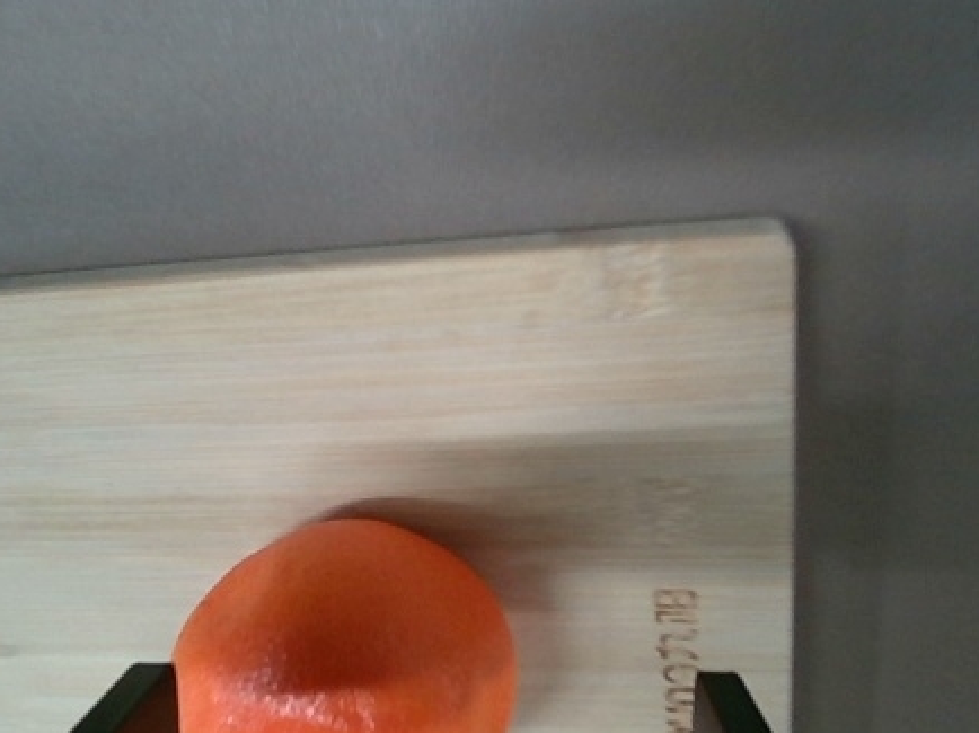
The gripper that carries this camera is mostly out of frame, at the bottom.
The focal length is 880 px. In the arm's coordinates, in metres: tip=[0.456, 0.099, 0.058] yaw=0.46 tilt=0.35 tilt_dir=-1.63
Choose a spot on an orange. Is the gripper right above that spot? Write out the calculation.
Orange: at (350, 691)
Going straight down, the gripper lands at: (452, 671)
Offset right in the image ≈ -0.017 m
Offset up in the image ≈ 0.002 m
Image right, in the arm's axes = (cos(yaw), sin(yaw)) = (cos(0.46), sin(0.46)) = (0.896, 0.444)
Image up, in the arm's axes = (-sin(yaw), cos(yaw)) = (-0.444, 0.896)
Move = offset right × image right + offset up × image up = -0.017 × (0.896, 0.444) + 0.002 × (-0.444, 0.896) = (-0.016, -0.006) m
Target = tip + move = (0.456, 0.099) + (-0.016, -0.006) = (0.440, 0.093) m
Distance to move = √((-0.016)² + (-0.006)²) = 0.017 m
Lined up (within 0.02 m)? 0.017 < 0.02, so yes
